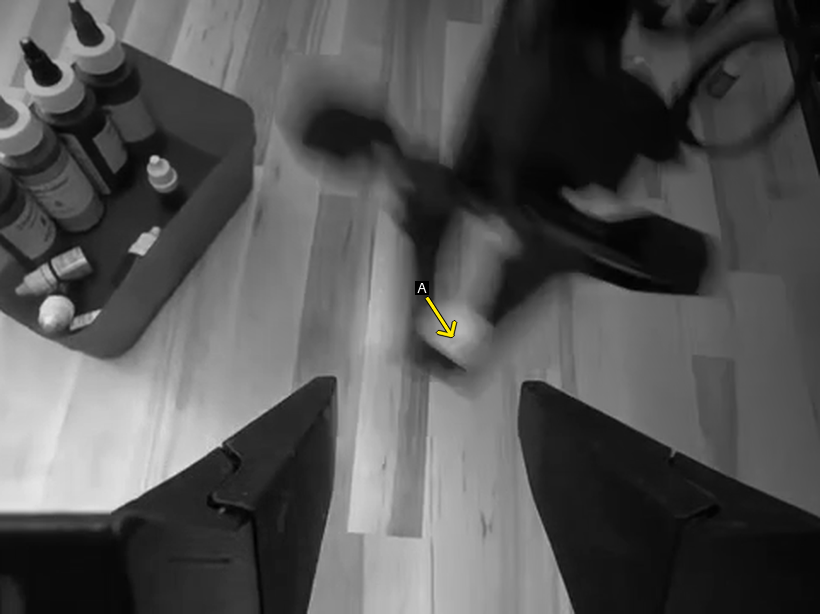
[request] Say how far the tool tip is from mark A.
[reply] ~15.4 centimeters.
